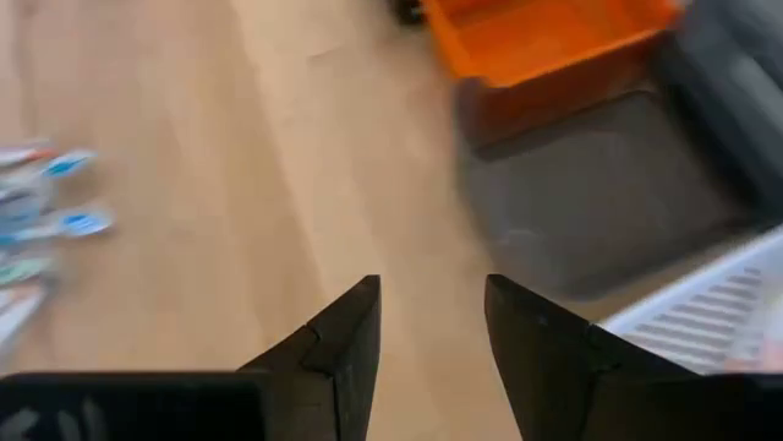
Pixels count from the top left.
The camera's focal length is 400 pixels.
<question>Estimate the vertical offset, in the tool frame, from the end-effector axis to the white basket near (708, 320). Answer in meters. Digits only. Use signs: + is up.</question>
<answer>-0.089</answer>
<question>Estimate the vertical offset, in the tool frame, from the end-effector axis to the orange bin near (552, 44). Answer in meters. Digits only. Count up as positive.</question>
<answer>+0.078</answer>
<question>fingertips to the orange bin near (552, 44), forward component along the approach axis only? Answer in meters. Digits only.</question>
<answer>0.262</answer>
<question>what's the forward distance to the white basket near (708, 320) from the fingertips along the gripper's pointing direction
Answer in meters. Digits only.</question>
<answer>0.113</answer>
<question>Which direction, left or right, aligns the end effector with the orange bin near (552, 44)?</question>
<answer>right</answer>
<question>Please report the left/right offset of the white basket near (708, 320) from the gripper. Answer in meters. Digits only. Positive means right.</question>
<answer>+0.187</answer>
